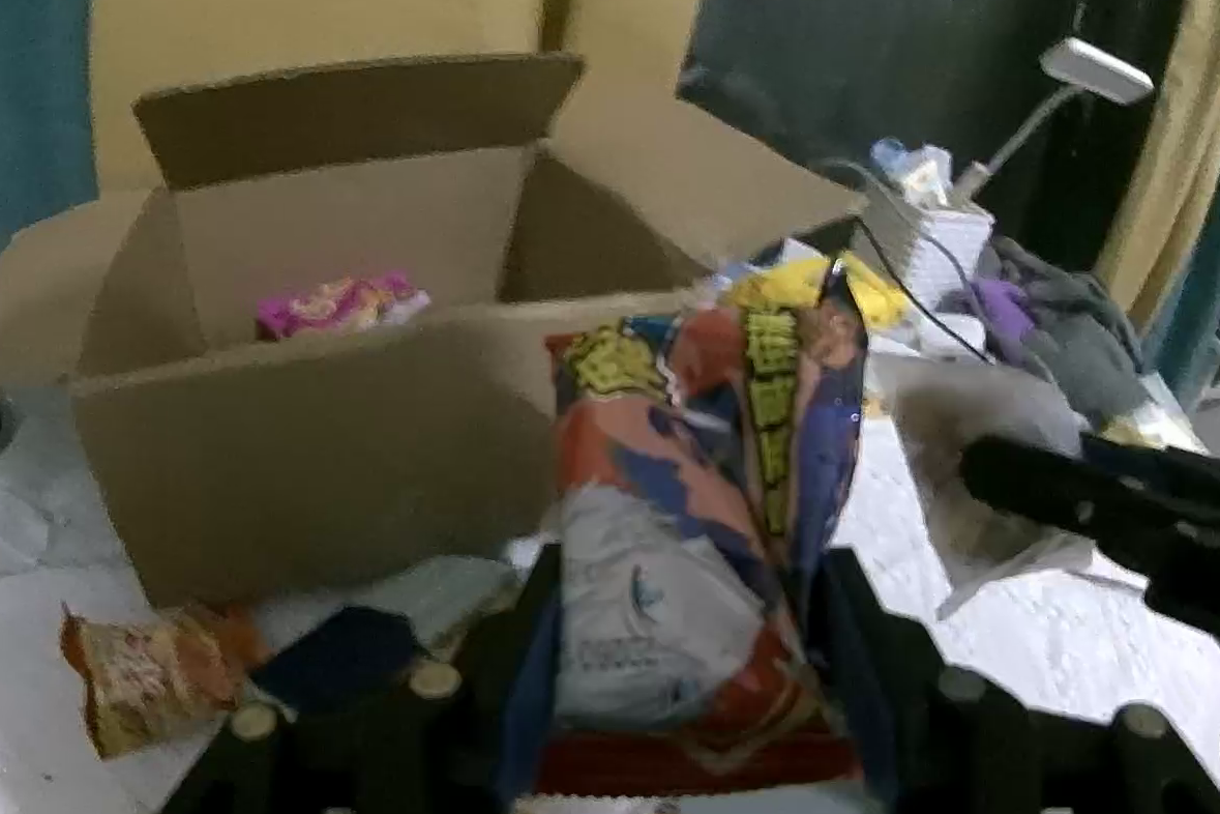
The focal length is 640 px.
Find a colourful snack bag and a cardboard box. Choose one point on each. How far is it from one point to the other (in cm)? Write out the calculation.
Colourful snack bag: at (706, 430), depth ≈ 13.2 cm
Cardboard box: at (251, 467), depth ≈ 18.4 cm
Difference across the image ≈ 16.0 cm
Depth difference = 18.4 − 13.2 = 5.2 cm
Distance = √(difference across the image² + depth difference²) = √(16.0² + 5.2²) = 16.8 cm
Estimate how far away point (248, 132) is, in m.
0.265
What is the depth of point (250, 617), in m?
0.207
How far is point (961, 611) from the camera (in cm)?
30.7
